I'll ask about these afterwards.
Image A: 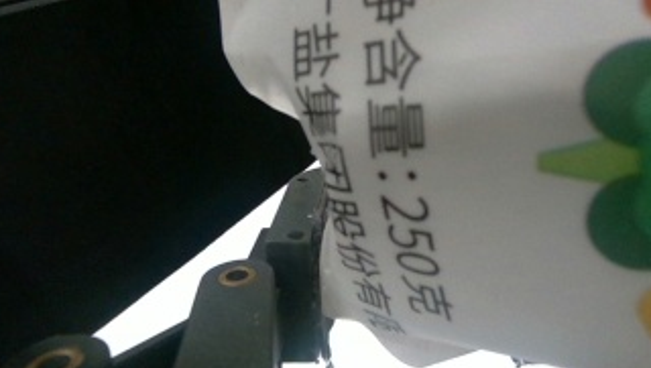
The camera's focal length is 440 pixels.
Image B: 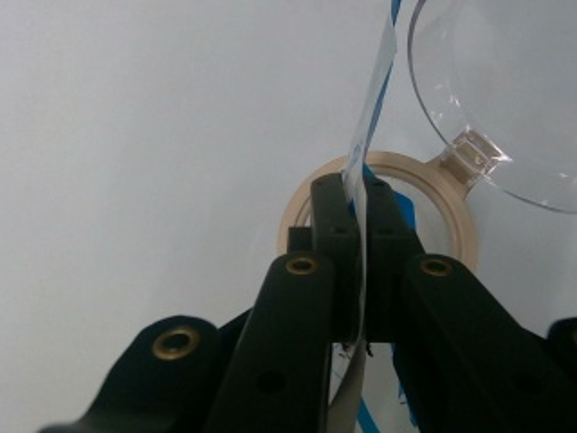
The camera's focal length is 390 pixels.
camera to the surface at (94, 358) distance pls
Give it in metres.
0.269
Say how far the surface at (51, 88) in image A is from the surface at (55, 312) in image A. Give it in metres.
0.429
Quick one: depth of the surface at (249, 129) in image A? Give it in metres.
1.115
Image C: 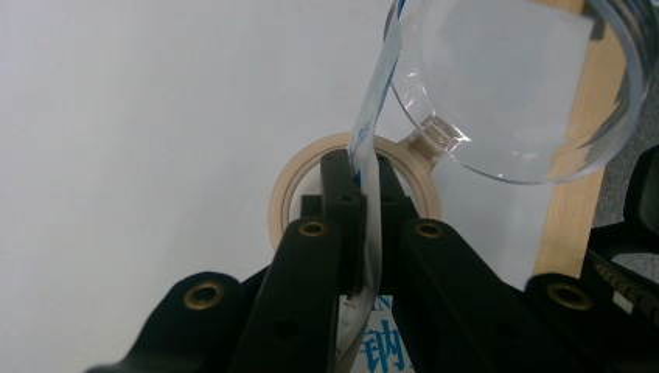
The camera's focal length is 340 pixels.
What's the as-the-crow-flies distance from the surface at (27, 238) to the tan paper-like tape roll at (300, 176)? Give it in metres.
0.234
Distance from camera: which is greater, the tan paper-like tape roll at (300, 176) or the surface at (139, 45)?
surface at (139, 45)
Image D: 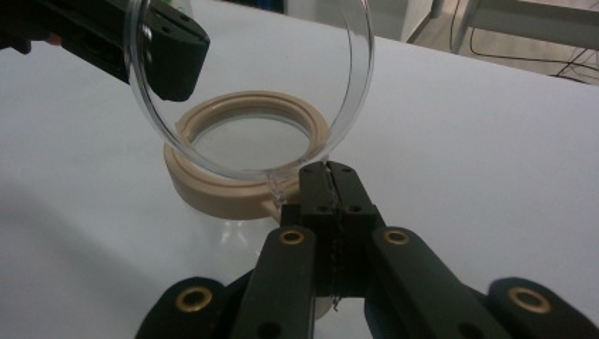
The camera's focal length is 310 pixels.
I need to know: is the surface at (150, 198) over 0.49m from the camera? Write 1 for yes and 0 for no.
0
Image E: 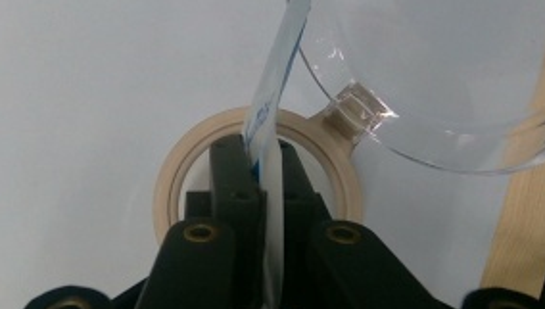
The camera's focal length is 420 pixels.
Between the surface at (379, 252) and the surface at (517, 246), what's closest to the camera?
surface at (379, 252)
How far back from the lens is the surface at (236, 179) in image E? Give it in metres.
0.097
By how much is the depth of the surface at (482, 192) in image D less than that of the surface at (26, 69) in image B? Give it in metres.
0.068
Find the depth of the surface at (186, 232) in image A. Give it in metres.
1.046
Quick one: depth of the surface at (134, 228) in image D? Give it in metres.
0.223
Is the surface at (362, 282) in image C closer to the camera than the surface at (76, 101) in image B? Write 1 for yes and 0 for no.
1
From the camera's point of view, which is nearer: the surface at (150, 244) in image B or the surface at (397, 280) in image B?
surface at (397, 280) in image B
